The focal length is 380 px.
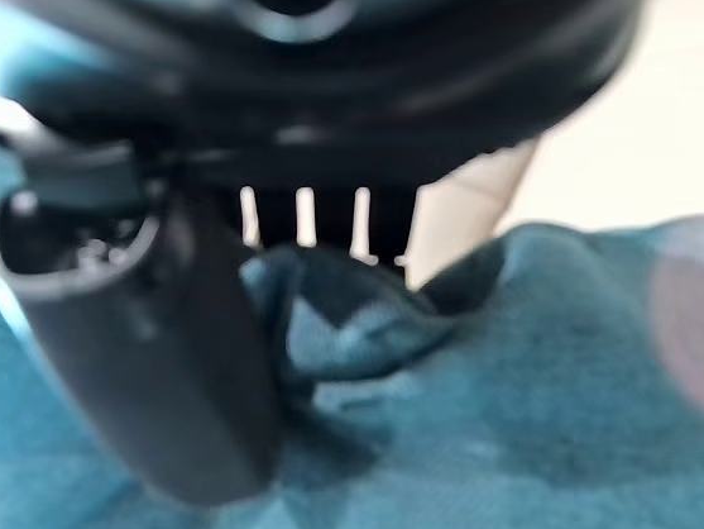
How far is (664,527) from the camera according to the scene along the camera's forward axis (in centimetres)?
7.6

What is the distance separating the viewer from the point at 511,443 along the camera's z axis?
84mm

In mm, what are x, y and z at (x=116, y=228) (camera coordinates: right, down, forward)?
(-39, -6, 62)

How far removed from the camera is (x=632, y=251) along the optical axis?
0.099 metres

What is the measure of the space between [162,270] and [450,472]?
0.071 m

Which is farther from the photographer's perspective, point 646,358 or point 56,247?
point 646,358

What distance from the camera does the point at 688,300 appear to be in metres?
0.092

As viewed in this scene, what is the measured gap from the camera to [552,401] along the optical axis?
3.31 inches

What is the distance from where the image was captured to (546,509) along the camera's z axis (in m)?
0.078

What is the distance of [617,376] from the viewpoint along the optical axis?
8.5cm

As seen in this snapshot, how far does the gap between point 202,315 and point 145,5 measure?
0.044m

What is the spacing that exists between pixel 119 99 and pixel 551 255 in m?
0.091

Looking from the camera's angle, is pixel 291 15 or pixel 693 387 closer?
pixel 291 15

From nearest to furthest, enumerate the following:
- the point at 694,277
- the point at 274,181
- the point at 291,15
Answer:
the point at 291,15, the point at 274,181, the point at 694,277

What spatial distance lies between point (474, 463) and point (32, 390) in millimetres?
98

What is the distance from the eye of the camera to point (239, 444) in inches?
2.91

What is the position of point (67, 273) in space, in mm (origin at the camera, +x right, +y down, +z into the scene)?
(-46, 2, 59)

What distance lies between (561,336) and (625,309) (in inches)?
0.67

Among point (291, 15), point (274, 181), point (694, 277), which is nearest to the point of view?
point (291, 15)

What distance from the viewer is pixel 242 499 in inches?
3.20

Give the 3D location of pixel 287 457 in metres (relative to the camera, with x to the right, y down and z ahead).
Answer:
(-0.015, 0.044, 0.086)

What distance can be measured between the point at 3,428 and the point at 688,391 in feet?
0.491

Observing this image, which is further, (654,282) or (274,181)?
(654,282)
